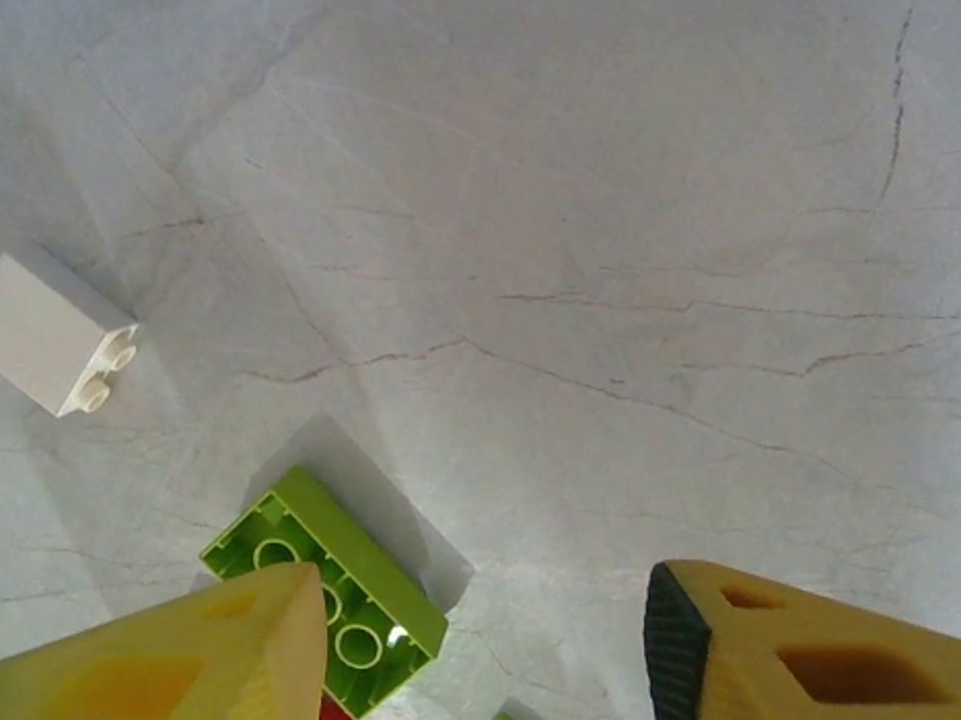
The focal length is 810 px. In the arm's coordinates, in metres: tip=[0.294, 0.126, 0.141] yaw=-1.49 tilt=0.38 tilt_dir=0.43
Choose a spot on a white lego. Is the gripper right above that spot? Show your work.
White lego: pixel (42, 328)
Going straight down, the gripper lands at: (549, 379)
Offset right in the picture ≈ -0.141 m
Offset up in the picture ≈ 0.015 m
Picture right, in the arm's axes = (cos(yaw), sin(yaw)) = (cos(-1.49), sin(-1.49)) = (0.081, -0.997)
Picture up, in the arm's axes = (-sin(yaw), cos(yaw)) = (0.997, 0.081)
Move = offset right * picture right + offset up * picture up = -0.141 * (0.081, -0.997) + 0.015 * (0.997, 0.081) = (0.004, 0.142) m
New position = tip + move = (0.294, 0.126) + (0.004, 0.142) = (0.298, 0.268) m
Length of the move = sqrt(0.004^2 + 0.142^2) = 0.142 m
Lined up (within 0.02 m)? 0.142 >= 0.02, so no
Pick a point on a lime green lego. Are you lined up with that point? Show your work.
Lime green lego: pixel (385, 628)
Going straight down, the gripper lands at: (549, 379)
Offset right in the picture ≈ -0.045 m
Offset up in the picture ≈ -0.067 m
Picture right, in the arm's axes = (cos(yaw), sin(yaw)) = (cos(-1.49), sin(-1.49)) = (0.081, -0.997)
Picture up, in the arm's axes = (-sin(yaw), cos(yaw)) = (0.997, 0.081)
Move = offset right * picture right + offset up * picture up = -0.045 * (0.081, -0.997) + (-0.067) * (0.997, 0.081) = (-0.070, 0.039) m
New position = tip + move = (0.294, 0.126) + (-0.070, 0.039) = (0.224, 0.165) m
Length of the move = sqrt((-0.070)^2 + 0.039^2) = 0.080 m
Lined up (within 0.02 m)? 0.080 >= 0.02, so no
